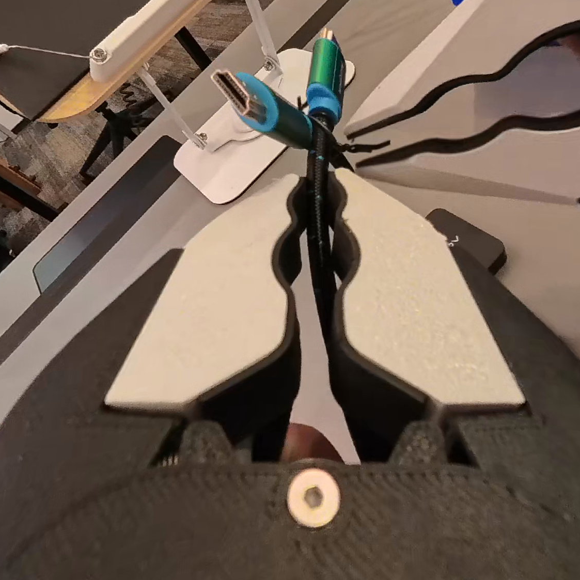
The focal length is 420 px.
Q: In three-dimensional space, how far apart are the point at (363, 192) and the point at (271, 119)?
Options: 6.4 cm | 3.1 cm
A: 3.1 cm
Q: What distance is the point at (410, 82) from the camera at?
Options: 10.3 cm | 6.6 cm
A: 10.3 cm
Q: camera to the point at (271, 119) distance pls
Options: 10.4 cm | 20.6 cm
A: 10.4 cm
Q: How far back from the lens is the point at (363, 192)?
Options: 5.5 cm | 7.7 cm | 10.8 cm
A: 10.8 cm
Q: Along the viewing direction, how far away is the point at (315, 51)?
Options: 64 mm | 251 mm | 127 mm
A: 127 mm
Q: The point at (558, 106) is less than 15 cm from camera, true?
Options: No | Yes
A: No
